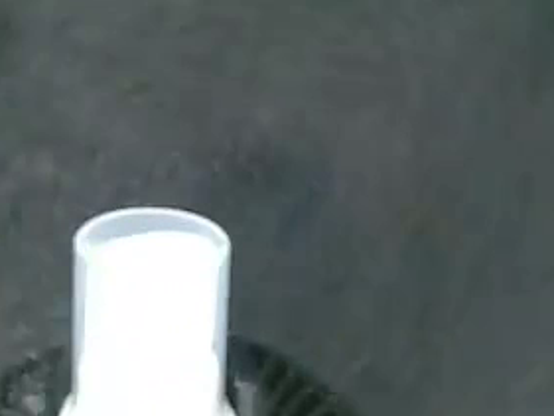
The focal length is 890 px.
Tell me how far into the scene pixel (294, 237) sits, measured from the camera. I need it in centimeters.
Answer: About 14.2 cm.
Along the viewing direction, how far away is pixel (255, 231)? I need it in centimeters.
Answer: About 13.9 cm.
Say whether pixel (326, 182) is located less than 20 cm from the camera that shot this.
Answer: Yes.
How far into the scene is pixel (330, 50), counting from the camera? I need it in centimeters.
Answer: About 13.4 cm.
